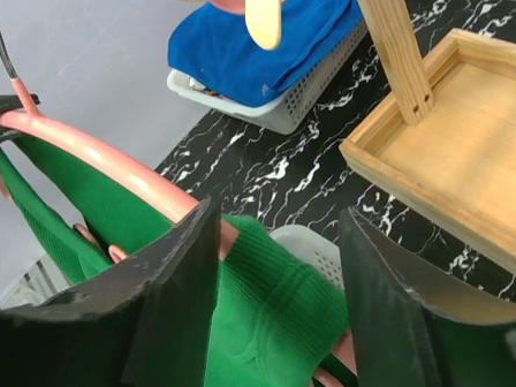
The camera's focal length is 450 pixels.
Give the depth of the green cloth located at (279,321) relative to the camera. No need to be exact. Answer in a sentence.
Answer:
Along the camera's viewing axis, the green cloth is 15cm out.
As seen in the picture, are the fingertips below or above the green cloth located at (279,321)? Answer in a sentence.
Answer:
The fingertips appear above the green cloth located at (279,321) in the picture.
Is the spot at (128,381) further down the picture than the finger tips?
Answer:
Yes.
